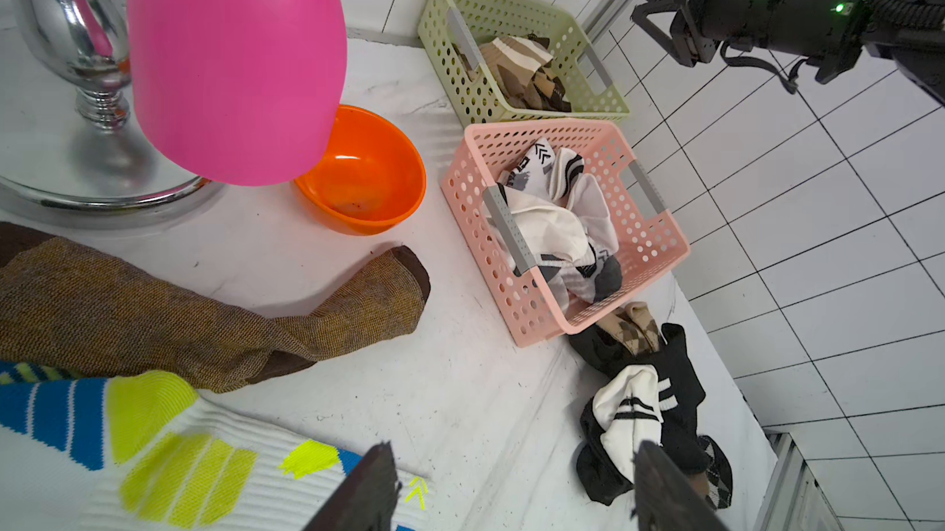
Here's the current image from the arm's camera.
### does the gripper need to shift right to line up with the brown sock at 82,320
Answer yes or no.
No

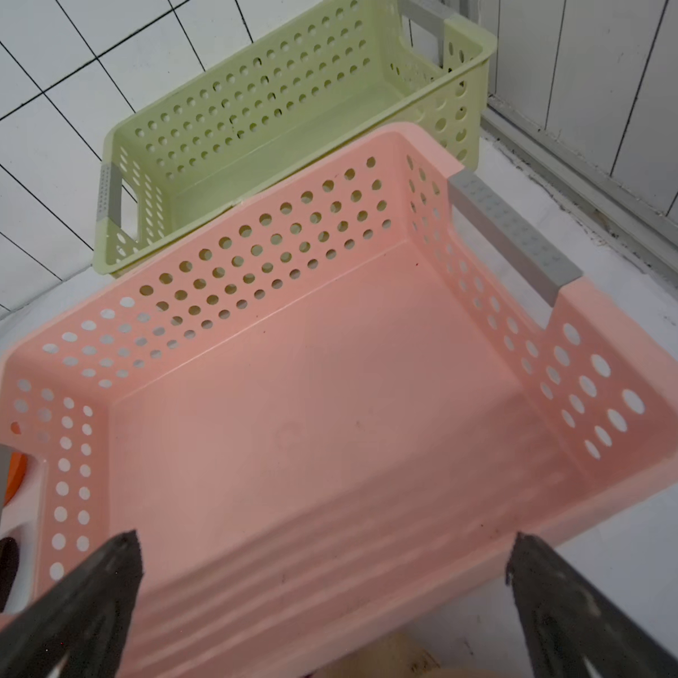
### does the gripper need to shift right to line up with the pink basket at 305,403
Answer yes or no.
No

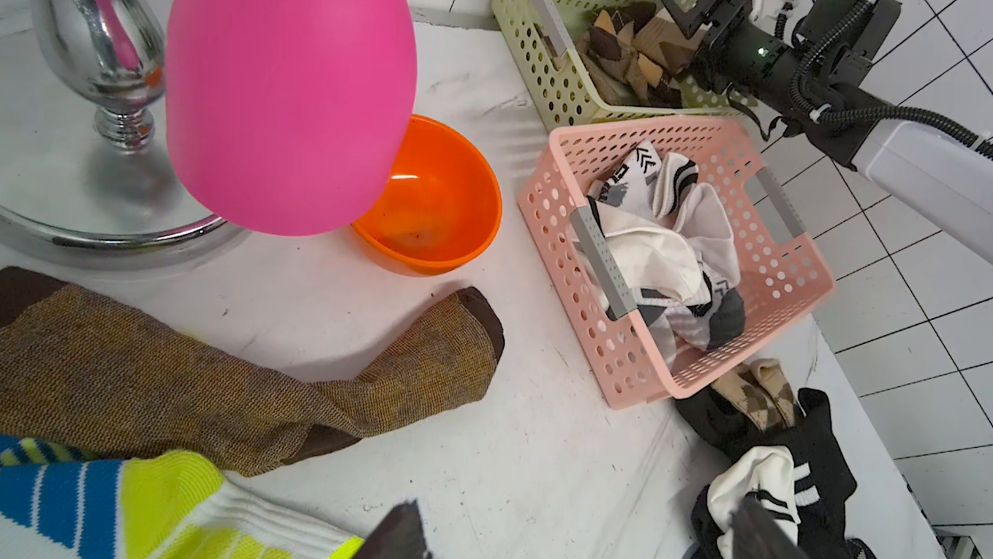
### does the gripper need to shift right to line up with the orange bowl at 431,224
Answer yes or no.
No

